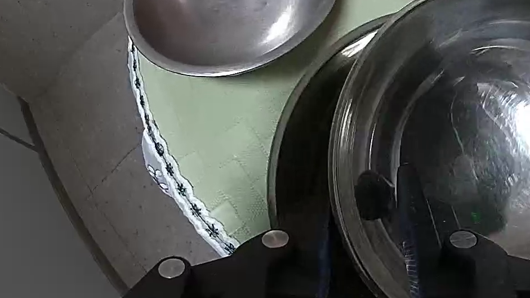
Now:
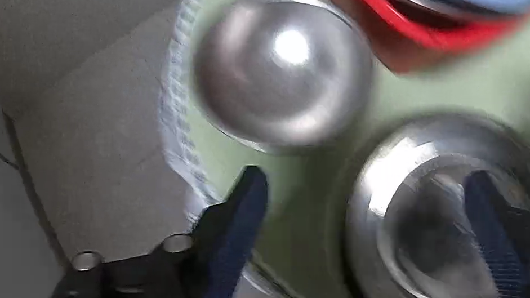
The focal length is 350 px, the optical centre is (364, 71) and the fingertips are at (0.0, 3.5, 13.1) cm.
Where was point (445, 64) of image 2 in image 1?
out of view
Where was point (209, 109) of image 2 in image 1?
[143, 40]
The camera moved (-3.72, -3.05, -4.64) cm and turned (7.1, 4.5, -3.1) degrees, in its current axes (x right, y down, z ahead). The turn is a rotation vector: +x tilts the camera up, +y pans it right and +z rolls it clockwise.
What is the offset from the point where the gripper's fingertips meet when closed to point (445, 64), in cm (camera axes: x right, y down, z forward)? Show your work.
Match in image 1: out of view, so can't triangulate
Depth by eye ≈ 32.0 cm
Right of the camera = (x - centre x) * depth / focal length = (445 - 364) * 32.0 / 350 = 7.4 cm
Down from the camera = (y - centre y) * depth / focal length = (64 - 71) * 32.0 / 350 = -0.6 cm
Offset = (right, down, depth) - fingertips = (7.4, -0.6, 32.0) - (0.0, 3.5, 13.1) = (7.4, -4.1, 18.9) cm
If I closed now, would that point be between the fingertips? no
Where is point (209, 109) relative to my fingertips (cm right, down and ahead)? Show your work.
Match in image 1: (143, 40)
Lens distortion: too large to triangulate
Depth by eye ≈ 21.2 cm
Right of the camera ≈ -10.2 cm
Down from the camera ≈ 2.5 cm
Offset = (right, down, depth) - fingertips = (-10.2, 2.5, 21.2) - (0.0, 3.5, 13.1) = (-10.2, -1.0, 8.1) cm
If I closed now, would that point be between the fingertips? no
